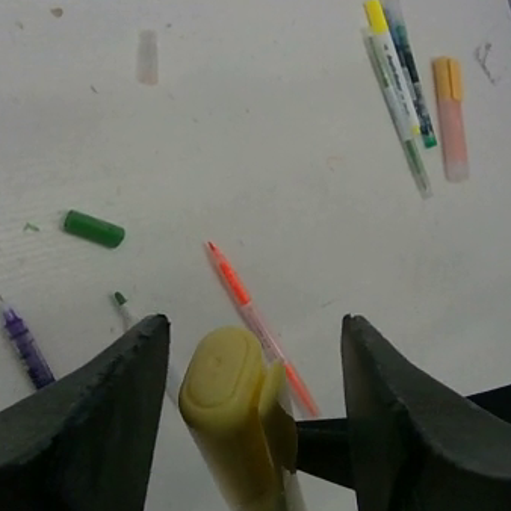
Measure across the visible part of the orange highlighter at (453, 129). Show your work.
Actual size ≈ 11.7 cm
Opposite edges: (445, 57), (459, 181)
Size in pixels = √((459 − 445)² + (181 − 57)²) = 125 px
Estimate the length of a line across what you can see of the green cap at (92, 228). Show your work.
Actual size ≈ 3.1 cm
Opposite edges: (66, 219), (121, 239)
Size in pixels = √((121 − 66)² + (239 − 219)²) = 59 px
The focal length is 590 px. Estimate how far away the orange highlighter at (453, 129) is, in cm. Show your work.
Depth = focal length × actual size / size in pixels = 590 × 11.7 / 125 = 55.2 cm
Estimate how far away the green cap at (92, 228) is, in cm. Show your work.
Depth = focal length × actual size / size in pixels = 590 × 3.1 / 59 = 31.0 cm
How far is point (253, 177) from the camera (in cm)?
40.0
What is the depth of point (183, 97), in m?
0.38
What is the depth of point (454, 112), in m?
0.55
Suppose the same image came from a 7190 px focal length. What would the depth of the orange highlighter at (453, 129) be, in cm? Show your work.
Depth = focal length × actual size / size in pixels = 7190 × 11.7 / 125 = 673.0 cm
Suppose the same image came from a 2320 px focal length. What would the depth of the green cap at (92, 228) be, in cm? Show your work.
Depth = focal length × actual size / size in pixels = 2320 × 3.1 / 59 = 121.9 cm
